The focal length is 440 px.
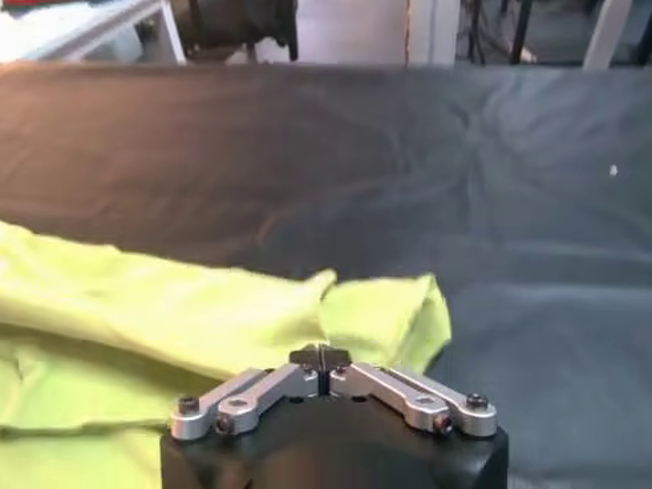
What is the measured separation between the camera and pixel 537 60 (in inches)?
91.87

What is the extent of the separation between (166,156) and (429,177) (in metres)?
0.270

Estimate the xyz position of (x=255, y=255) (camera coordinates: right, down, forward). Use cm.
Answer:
(-5.5, 0.9, 33.8)

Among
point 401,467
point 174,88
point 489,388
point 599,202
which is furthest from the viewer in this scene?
point 174,88

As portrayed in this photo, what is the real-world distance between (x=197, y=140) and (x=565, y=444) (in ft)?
1.374

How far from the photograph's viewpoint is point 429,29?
1.101 m

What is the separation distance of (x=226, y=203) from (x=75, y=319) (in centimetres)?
17.1

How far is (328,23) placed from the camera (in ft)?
10.030

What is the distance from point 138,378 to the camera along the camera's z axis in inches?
10.38

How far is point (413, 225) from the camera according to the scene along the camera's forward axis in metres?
0.348

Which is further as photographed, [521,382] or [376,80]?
[376,80]

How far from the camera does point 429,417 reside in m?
0.151

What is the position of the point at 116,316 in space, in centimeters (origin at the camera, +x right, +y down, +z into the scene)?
(-12.4, 4.3, 24.8)

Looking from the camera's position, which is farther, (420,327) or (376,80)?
(376,80)

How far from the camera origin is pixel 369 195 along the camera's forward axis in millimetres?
378

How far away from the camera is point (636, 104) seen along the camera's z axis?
44.5 centimetres

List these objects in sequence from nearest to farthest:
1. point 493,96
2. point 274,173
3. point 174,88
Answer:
point 274,173, point 493,96, point 174,88

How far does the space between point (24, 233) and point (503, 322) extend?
376mm

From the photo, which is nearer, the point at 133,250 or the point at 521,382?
the point at 521,382

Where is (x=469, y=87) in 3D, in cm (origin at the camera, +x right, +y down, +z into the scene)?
(15.9, -17.5, 50.0)

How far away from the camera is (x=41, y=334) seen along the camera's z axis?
0.276 m

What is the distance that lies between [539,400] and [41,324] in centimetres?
29.3

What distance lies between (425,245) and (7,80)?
2.367ft
